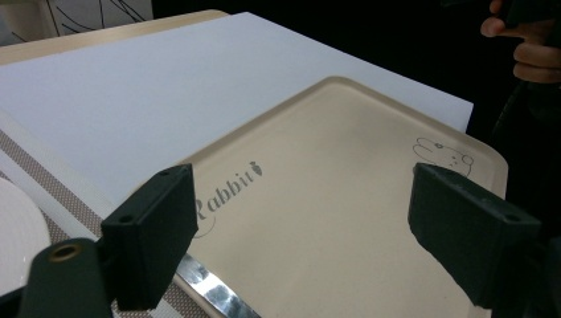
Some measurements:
depth to the spot at (310,190):
11.1 in
farther from viewpoint the spot at (184,305) vs the spot at (217,208):
the spot at (217,208)
sensor-to-spot at (441,127) distance:
15.9 in
the spot at (372,232) distance from lens:
10.2 in
viewer distance to the spot at (249,194):
10.3 in
